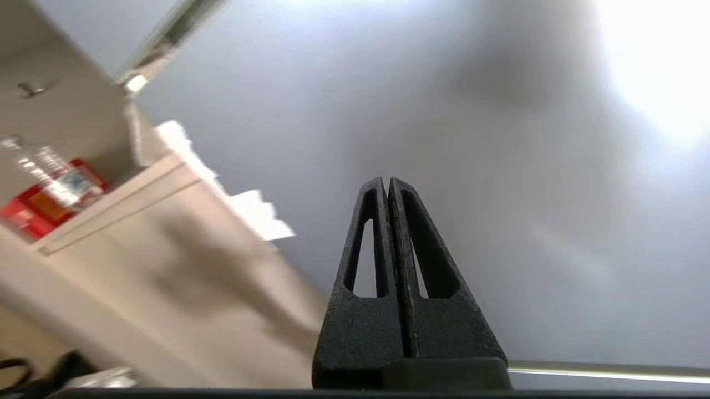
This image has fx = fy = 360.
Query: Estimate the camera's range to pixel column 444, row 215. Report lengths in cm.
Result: 28.2
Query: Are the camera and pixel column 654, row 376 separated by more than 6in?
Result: Yes
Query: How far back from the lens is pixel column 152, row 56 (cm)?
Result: 29.1
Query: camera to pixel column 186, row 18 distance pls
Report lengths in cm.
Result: 25.4
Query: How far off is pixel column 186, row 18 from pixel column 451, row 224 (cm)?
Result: 24.9
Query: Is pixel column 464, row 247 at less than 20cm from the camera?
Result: No
